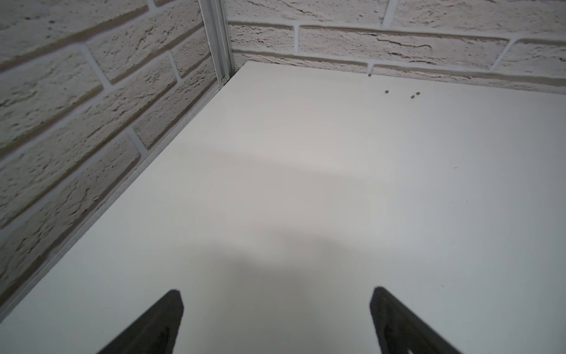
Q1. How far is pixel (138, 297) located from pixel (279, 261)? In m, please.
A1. ~0.113 meters

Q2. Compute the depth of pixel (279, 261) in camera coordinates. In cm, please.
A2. ~16.7 centimeters

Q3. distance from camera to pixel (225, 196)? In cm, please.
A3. ~21.0 centimeters

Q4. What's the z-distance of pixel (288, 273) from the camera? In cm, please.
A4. ~16.1 centimeters

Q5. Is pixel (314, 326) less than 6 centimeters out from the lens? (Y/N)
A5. N

